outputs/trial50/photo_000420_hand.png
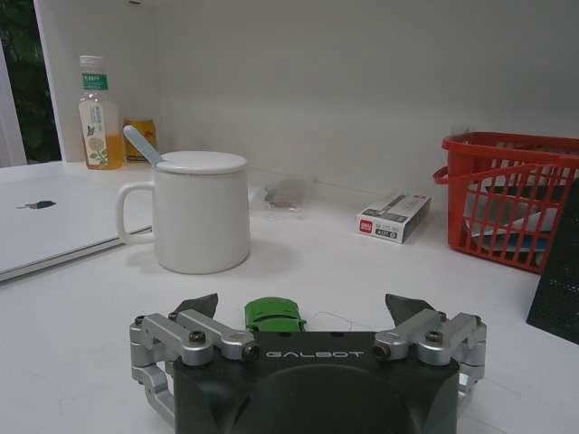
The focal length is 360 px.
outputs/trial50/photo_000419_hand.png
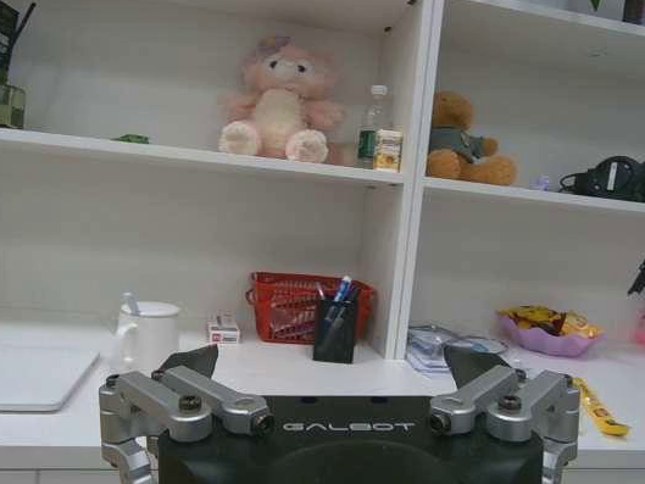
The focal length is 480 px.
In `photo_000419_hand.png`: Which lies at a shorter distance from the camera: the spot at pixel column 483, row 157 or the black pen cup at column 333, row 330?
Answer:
The black pen cup at column 333, row 330.
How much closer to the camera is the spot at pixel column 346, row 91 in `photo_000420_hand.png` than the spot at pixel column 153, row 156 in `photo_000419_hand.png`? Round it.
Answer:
21 centimeters.
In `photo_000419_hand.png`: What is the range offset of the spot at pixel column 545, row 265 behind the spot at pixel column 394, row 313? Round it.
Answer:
33 centimeters.
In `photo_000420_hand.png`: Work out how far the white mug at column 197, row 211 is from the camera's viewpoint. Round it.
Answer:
30 centimeters.
